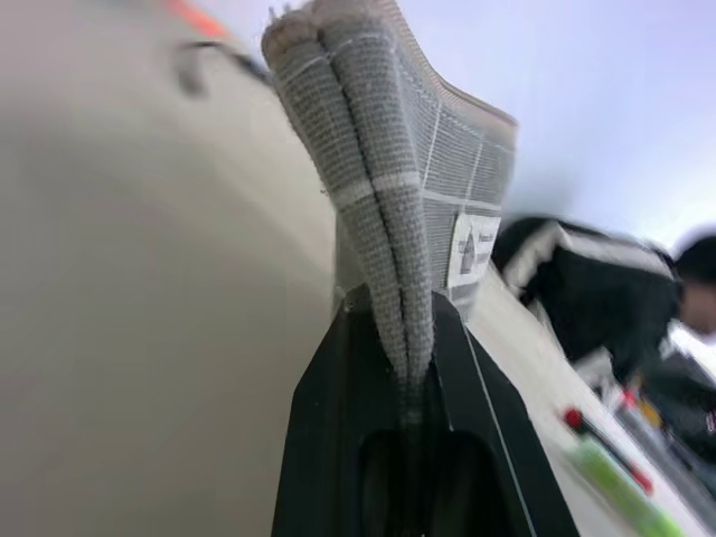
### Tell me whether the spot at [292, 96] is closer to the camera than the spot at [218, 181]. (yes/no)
yes

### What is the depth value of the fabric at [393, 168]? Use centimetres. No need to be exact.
6 centimeters

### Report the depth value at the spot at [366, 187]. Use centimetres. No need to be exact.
6 centimeters

